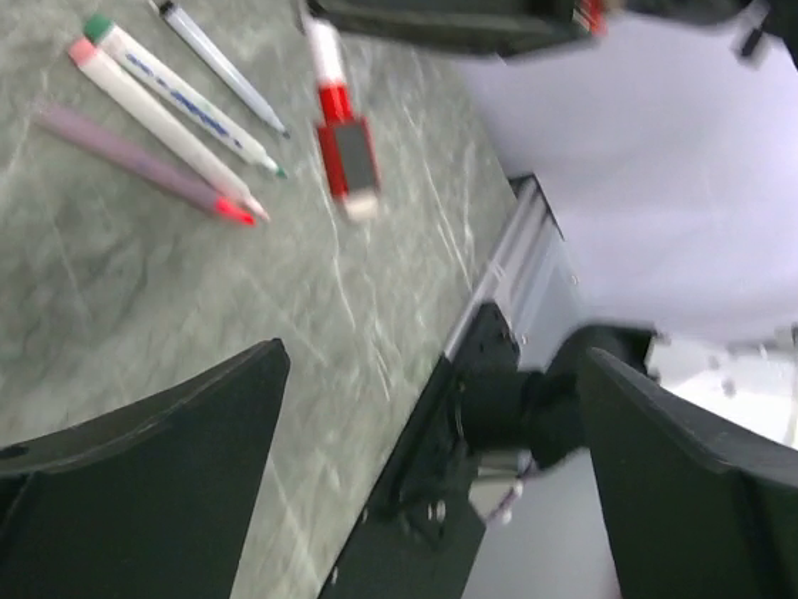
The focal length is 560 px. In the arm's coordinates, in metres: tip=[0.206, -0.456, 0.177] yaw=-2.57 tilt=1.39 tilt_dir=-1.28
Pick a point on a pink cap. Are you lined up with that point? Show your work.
Pink cap: at (80, 51)
Spot straight below the gripper: (125, 402)
Gap right in the image ≈ -0.055 m
Gap up in the image ≈ 0.138 m
Image right, in the arm's axes = (cos(yaw), sin(yaw)) = (cos(-2.57), sin(-2.57)) = (-0.841, -0.541)
Image up, in the arm's axes = (-sin(yaw), cos(yaw)) = (0.541, -0.841)
Move = gap right × image right + gap up × image up = -0.055 × (-0.841, -0.541) + 0.138 × (0.541, -0.841) = (0.121, -0.086) m
Goal = tip + move = (0.206, -0.456) + (0.121, -0.086) = (0.327, -0.542) m
Distance to move = √(0.121² + (-0.086)²) = 0.148 m
Lined up (within 0.02 m)? 0.148 ≥ 0.02, so no
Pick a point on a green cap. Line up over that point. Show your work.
Green cap: at (100, 24)
Spot straight below the gripper: (125, 402)
Gap right in the image ≈ -0.052 m
Gap up in the image ≈ 0.156 m
Image right, in the arm's axes = (cos(yaw), sin(yaw)) = (cos(-2.57), sin(-2.57)) = (-0.841, -0.541)
Image up, in the arm's axes = (-sin(yaw), cos(yaw)) = (0.541, -0.841)
Move = gap right × image right + gap up × image up = -0.052 × (-0.841, -0.541) + 0.156 × (0.541, -0.841) = (0.128, -0.103) m
Goal = tip + move = (0.206, -0.456) + (0.128, -0.103) = (0.334, -0.559) m
Distance to move = √(0.128² + (-0.103)²) = 0.164 m
Lined up before moving (within 0.02 m)? 0.164 ≥ 0.02, so no
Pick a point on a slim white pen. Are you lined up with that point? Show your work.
Slim white pen: at (172, 13)
Spot straight below the gripper: (125, 402)
Gap right in the image ≈ -0.024 m, after correcting for the viewing angle (in raw pixels, the point is right of the landing spot)
Gap up in the image ≈ 0.186 m
Image right, in the arm's axes = (cos(yaw), sin(yaw)) = (cos(-2.57), sin(-2.57)) = (-0.841, -0.541)
Image up, in the arm's axes = (-sin(yaw), cos(yaw)) = (0.541, -0.841)
Move = gap right × image right + gap up × image up = -0.024 × (-0.841, -0.541) + 0.186 × (0.541, -0.841) = (0.121, -0.143) m
Goal = tip + move = (0.206, -0.456) + (0.121, -0.143) = (0.327, -0.599) m
Distance to move = √(0.121² + (-0.143)²) = 0.187 m
Lined up (within 0.02 m)? 0.187 ≥ 0.02, so no
